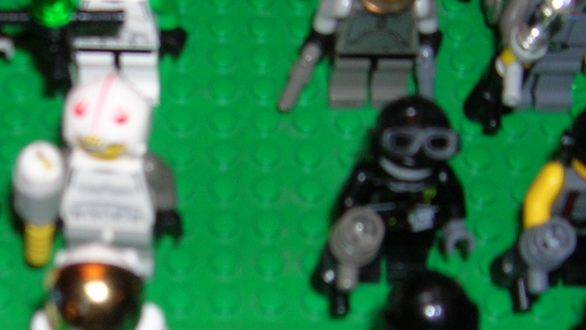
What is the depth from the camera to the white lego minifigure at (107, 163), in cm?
22.1
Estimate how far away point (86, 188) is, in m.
0.212
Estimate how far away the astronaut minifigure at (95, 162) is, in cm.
22.1
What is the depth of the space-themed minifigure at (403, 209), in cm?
21.6
